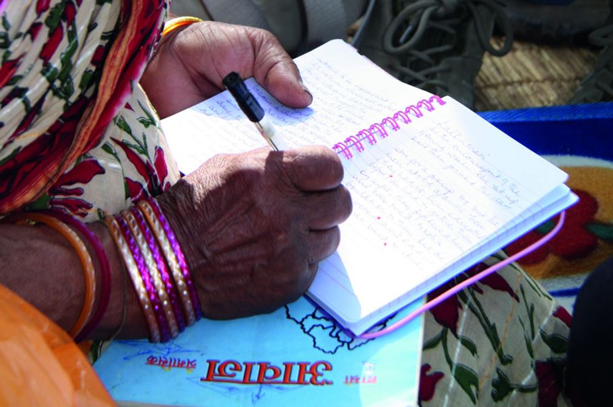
Prompt: Does the notebook at (391, 177) or the pink bangle at (102, 268) sit farther from the camera?
Response: the notebook

Prompt: What distance separates the pen at (253, 110) from the camera? Answer in cm. Round it.
Response: approximately 58 centimetres

Prompt: What depth does the camera see the gold bangle at (152, 272) at? Answer in cm. Round it.
Response: approximately 54 centimetres

Prompt: From where this photo was taken, how far away is point (58, 63)? Answer in cm. Round it.
Response: approximately 51 centimetres

Prompt: Checking: how far is point (106, 238) from my camera right now? Answer in cm. Round it.
Response: approximately 55 centimetres

Prompt: Point (94, 23) vs point (396, 166), which is nearer the lens?
Response: point (94, 23)

